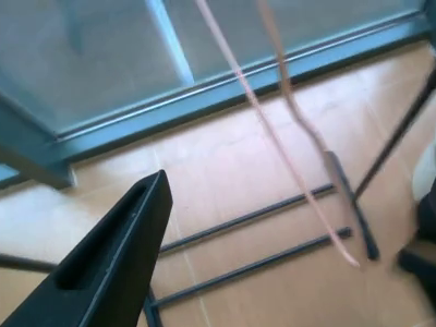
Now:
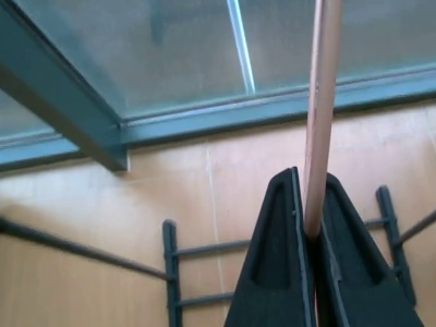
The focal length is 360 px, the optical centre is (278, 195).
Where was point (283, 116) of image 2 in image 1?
[221, 102]
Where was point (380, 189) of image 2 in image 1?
[327, 155]
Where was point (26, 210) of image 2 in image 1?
out of view
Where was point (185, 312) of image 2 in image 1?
[163, 311]
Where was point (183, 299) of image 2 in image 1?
[157, 299]
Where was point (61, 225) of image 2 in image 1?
[16, 254]
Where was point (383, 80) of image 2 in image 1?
[310, 51]
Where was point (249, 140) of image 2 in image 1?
[192, 132]
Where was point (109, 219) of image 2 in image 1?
[66, 238]
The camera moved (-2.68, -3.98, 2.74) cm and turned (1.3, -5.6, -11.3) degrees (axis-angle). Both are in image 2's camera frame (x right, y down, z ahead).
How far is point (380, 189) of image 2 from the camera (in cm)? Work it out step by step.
In image 1: (327, 155)
Lens distortion: small
Without the rotation = (327, 155) rotated by (-1.3, 5.6, 11.3) degrees = (369, 177)
Shift in y = 177 - 189 = -12 px
Pixels from centre = 177 - 195 = -18 px
Depth = (focal length * move down - pixels from centre * move ahead) / shift = (360 * (-3.98) - (-18) * 2.74) / (-12) = (-1432.8 - (-49.32)) / (-12) = -1383.48 / (-12) = 115.3 cm
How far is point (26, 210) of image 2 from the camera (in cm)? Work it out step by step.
In image 1: out of view, so can't triangulate
Depth by eye: about 122.4 cm
